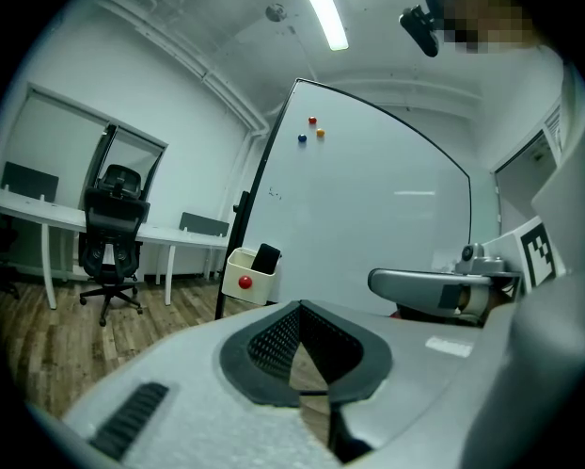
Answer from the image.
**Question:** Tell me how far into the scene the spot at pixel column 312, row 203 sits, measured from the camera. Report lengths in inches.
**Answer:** 16.9 inches

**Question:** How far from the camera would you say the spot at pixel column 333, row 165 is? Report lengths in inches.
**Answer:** 17.1 inches

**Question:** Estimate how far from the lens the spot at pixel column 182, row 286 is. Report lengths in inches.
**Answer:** 65.5 inches

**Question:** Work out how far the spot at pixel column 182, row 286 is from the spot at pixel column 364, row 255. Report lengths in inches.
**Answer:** 89.7 inches

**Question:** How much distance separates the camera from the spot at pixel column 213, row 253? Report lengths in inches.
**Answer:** 90.1 inches

